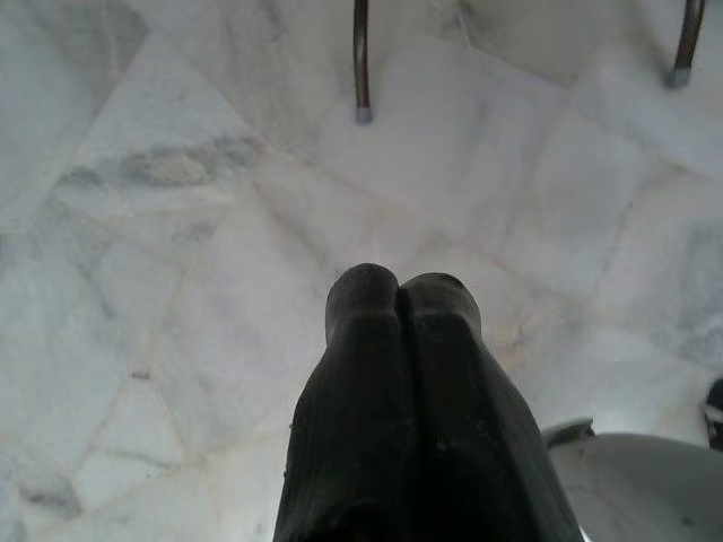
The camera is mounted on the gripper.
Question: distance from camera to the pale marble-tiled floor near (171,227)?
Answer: Approx. 0.75 meters.

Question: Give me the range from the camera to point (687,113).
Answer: Approx. 0.65 meters.

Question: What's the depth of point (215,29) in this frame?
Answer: Approx. 0.80 meters.

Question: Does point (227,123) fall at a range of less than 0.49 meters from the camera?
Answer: No.

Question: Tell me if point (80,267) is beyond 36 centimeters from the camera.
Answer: Yes.

